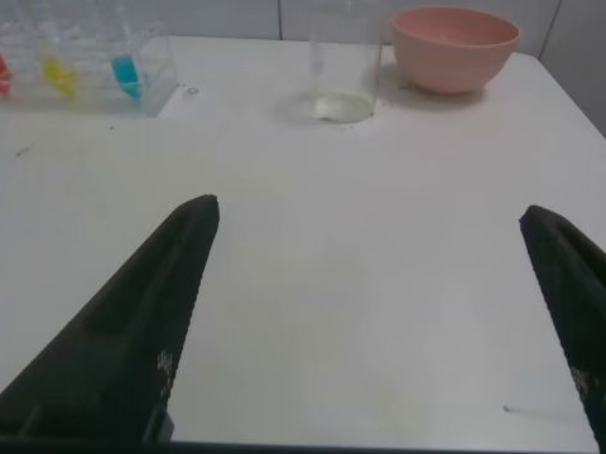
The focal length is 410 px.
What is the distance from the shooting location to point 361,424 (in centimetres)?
20.8

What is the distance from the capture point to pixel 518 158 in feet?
1.273

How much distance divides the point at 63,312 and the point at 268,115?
28.2 centimetres

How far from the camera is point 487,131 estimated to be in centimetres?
42.6

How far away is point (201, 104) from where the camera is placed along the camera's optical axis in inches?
18.88

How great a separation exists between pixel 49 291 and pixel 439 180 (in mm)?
312

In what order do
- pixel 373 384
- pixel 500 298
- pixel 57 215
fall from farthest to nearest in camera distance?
1. pixel 57 215
2. pixel 500 298
3. pixel 373 384

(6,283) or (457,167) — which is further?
(457,167)

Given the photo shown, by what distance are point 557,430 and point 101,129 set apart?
0.463 metres

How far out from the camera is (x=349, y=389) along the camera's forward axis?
223 mm

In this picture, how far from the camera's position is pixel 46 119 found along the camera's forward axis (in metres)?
0.457

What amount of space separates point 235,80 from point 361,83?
180mm

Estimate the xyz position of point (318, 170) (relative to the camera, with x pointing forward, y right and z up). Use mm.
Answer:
(376, 15, 51)

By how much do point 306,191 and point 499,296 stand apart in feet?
0.574

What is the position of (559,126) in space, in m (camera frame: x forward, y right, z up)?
(0.433, 0.286, 0.112)

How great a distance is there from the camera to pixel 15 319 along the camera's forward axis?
0.264 metres

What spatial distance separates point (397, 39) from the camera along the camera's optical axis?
45.8cm

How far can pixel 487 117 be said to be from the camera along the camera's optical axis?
0.447 metres

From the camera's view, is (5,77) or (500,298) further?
(5,77)

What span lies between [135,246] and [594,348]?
0.292 metres

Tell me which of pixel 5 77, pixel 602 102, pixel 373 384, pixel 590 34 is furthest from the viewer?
pixel 602 102

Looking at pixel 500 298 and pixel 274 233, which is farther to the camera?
pixel 274 233

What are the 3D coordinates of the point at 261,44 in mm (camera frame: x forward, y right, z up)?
(624, -60, 274)
